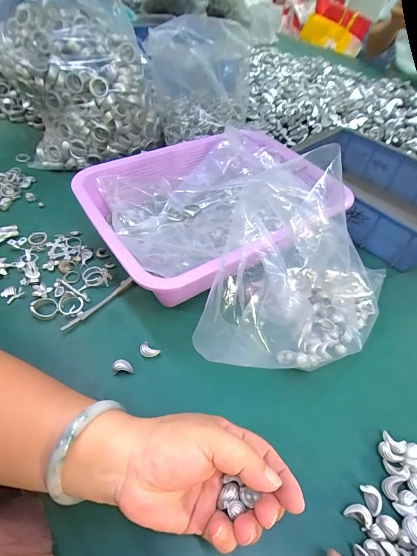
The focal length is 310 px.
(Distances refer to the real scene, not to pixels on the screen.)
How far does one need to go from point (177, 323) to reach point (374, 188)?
437mm

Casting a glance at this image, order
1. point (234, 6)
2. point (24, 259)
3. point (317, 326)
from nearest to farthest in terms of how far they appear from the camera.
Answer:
point (317, 326)
point (24, 259)
point (234, 6)

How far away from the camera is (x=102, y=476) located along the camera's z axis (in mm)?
201

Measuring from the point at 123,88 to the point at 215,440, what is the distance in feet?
1.58

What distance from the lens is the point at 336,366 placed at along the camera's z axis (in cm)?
32.4

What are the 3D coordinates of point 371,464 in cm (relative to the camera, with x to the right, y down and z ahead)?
(14.0, 16.1, 27.0)

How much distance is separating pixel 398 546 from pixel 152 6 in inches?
66.21

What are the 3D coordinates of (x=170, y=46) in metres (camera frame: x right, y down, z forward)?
(-0.054, -0.332, 0.449)

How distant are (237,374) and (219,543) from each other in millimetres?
144

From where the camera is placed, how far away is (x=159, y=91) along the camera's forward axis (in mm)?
639

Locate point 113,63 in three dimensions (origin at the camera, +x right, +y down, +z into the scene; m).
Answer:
(-0.137, -0.308, 0.450)

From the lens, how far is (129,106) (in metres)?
0.47

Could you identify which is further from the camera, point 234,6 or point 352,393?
point 234,6

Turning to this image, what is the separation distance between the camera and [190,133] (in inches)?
20.43

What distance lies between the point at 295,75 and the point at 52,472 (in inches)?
38.86

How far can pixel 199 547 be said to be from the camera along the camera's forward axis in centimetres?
23.1

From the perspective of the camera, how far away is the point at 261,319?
1.020 feet

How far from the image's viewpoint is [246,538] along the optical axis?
0.19m

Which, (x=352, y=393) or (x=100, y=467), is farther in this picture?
(x=352, y=393)

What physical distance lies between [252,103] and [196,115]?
28.2cm

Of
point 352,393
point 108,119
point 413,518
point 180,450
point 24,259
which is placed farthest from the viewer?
point 108,119

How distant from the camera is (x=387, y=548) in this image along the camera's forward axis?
0.739 feet
